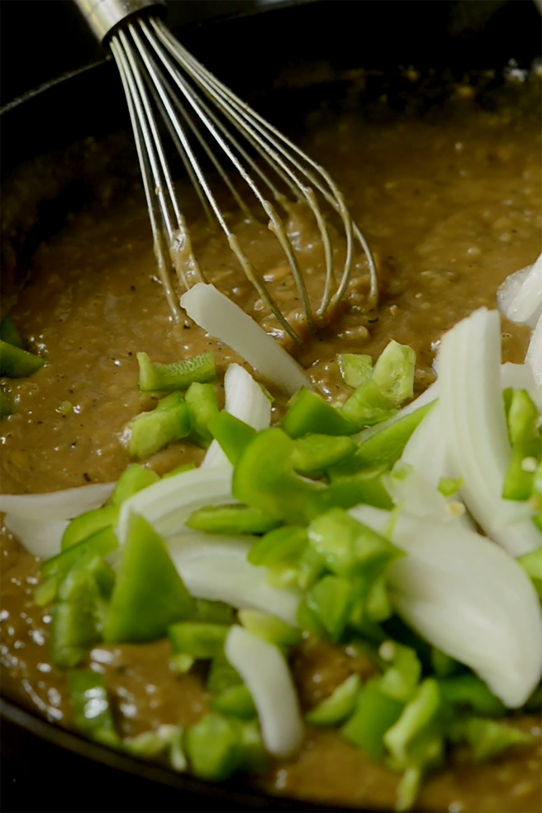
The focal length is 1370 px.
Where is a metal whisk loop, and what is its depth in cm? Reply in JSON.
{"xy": [242, 171], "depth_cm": 48.2}
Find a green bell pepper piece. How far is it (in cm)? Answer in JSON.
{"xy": [145, 589], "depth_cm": 37.0}
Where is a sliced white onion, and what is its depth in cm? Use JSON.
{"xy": [228, 575], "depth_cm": 38.0}
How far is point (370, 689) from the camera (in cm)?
36.1
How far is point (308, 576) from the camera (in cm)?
37.1
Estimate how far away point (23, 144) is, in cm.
54.9
